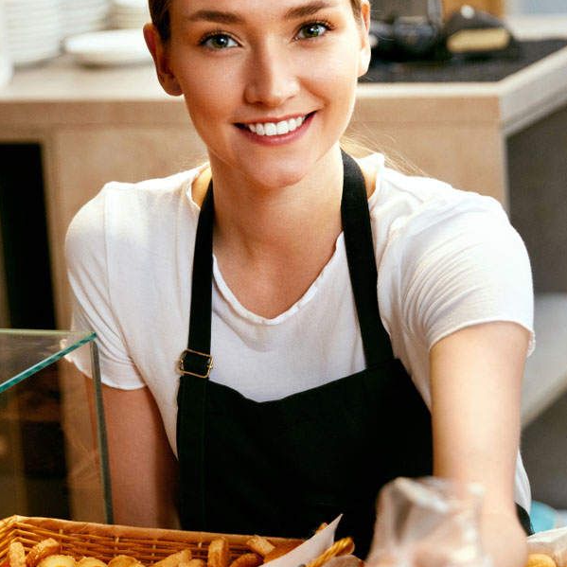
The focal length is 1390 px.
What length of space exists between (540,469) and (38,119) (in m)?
1.20

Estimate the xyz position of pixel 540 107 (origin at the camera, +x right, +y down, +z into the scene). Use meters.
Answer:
(0.38, -0.26, 2.08)

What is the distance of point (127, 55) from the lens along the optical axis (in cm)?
238

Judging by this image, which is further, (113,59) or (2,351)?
(113,59)

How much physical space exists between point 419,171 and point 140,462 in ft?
1.55

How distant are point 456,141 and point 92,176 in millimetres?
593

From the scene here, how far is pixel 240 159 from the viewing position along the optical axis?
1.29 m

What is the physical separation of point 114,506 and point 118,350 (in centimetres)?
18

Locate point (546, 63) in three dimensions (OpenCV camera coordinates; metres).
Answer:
(0.40, -0.33, 2.12)

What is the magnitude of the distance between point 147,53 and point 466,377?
4.62 ft

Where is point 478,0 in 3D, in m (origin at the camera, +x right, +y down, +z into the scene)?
(0.48, -0.70, 3.46)

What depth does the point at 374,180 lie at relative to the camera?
4.64 feet

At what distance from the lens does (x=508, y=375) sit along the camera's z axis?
3.76ft

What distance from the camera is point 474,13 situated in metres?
2.21

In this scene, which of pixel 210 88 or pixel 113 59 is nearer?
pixel 210 88

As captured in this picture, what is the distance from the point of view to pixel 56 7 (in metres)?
2.50

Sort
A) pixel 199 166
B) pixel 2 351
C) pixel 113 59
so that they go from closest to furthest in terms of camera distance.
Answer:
pixel 2 351, pixel 199 166, pixel 113 59

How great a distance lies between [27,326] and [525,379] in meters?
0.83

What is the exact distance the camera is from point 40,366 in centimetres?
121

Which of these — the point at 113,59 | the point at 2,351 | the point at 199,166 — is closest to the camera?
the point at 2,351

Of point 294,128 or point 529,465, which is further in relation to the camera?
point 529,465

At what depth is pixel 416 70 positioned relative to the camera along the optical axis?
6.99ft

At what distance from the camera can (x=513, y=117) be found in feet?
6.45
